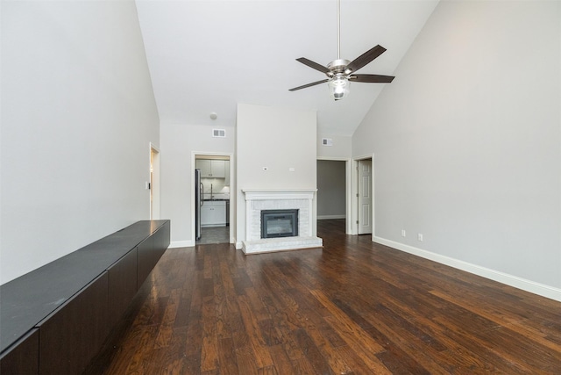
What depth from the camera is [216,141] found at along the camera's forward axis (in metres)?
5.64

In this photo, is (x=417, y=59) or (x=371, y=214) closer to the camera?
(x=417, y=59)

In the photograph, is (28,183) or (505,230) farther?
(505,230)

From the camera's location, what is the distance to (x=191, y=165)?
541cm

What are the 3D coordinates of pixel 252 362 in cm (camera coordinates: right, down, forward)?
(-21, 131, 175)

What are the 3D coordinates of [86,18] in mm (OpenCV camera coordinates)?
(-1648, -1436, 1973)

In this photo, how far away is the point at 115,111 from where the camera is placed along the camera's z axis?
2611 mm

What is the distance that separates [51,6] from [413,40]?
5.27m

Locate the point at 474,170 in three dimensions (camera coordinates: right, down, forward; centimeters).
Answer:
(296, -25, 354)

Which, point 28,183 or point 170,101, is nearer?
point 28,183

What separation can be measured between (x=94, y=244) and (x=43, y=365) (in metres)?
1.43

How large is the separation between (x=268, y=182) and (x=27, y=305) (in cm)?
438

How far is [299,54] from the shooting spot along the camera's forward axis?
4.25 metres

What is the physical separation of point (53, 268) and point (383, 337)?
253 centimetres

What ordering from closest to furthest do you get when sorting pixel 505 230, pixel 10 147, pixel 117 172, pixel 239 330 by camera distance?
pixel 10 147, pixel 239 330, pixel 117 172, pixel 505 230

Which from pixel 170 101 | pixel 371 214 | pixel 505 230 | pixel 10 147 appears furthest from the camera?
pixel 371 214

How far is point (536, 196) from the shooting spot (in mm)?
2869

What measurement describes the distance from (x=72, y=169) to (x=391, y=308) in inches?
128

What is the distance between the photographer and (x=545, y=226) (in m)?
2.79

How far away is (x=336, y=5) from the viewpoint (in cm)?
360

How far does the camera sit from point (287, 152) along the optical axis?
212 inches

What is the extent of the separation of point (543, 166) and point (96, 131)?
494 centimetres

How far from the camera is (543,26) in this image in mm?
2783
